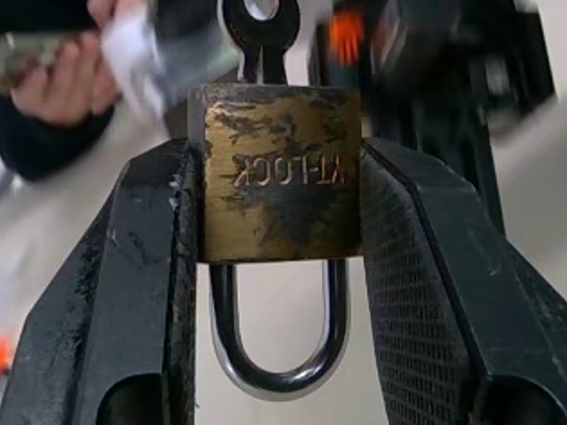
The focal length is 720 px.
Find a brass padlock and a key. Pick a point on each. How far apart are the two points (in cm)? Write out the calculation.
Brass padlock: at (279, 173), depth: about 9.9 cm
Key: at (261, 13), depth: about 13.7 cm
Offset in the image plane: about 2.7 cm
Depth offset = 13.7 - 9.9 = 3.8 cm
Straight-line distance = sqrt(offset in the image plane^2 + depth offset^2) = sqrt(2.7^2 + 3.8^2) = 4.7 cm
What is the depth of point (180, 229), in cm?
7.6
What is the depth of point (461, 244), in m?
0.070
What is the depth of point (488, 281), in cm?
6.6
